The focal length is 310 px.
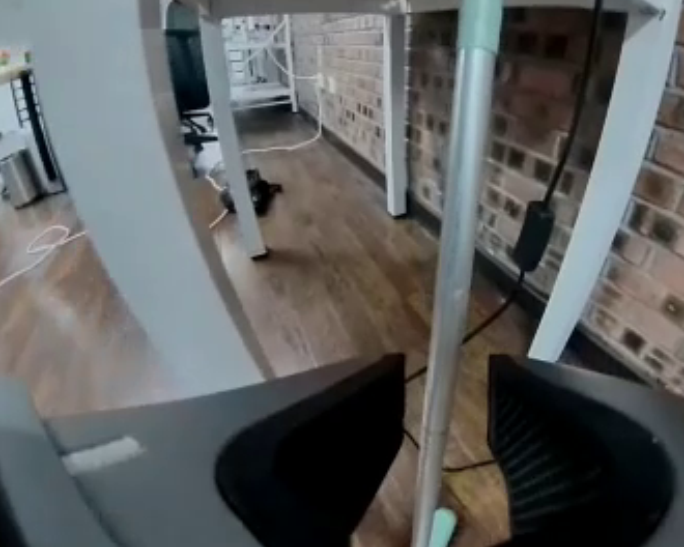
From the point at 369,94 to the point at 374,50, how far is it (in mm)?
189

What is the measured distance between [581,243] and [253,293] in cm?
82.7

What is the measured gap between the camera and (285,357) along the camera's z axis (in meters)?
0.759

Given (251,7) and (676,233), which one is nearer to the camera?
(676,233)

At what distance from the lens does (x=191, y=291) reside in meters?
0.190

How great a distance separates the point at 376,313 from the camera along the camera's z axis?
0.817m

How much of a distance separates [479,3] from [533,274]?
2.340ft

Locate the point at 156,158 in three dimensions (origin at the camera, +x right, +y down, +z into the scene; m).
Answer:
(-0.088, -0.048, 0.138)

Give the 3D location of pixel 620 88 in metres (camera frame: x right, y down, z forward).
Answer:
(0.329, -0.219, 0.233)

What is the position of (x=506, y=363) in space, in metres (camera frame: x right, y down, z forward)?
(0.053, 0.033, 0.096)

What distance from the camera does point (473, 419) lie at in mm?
565

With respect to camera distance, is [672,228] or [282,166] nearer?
[672,228]

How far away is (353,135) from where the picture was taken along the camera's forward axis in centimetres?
148.2

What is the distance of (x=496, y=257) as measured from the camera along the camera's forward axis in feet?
2.474

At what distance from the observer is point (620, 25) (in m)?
0.240

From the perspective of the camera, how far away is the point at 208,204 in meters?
1.388

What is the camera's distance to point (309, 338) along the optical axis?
2.593 ft

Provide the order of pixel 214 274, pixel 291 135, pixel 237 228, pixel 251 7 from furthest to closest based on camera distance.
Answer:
1. pixel 291 135
2. pixel 237 228
3. pixel 251 7
4. pixel 214 274

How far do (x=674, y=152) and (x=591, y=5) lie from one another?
248 millimetres

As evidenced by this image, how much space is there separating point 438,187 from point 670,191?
67.3 cm

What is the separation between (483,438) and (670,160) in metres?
0.578

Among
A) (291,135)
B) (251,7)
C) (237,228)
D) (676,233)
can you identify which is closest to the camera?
(676,233)

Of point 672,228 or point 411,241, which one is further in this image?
point 411,241
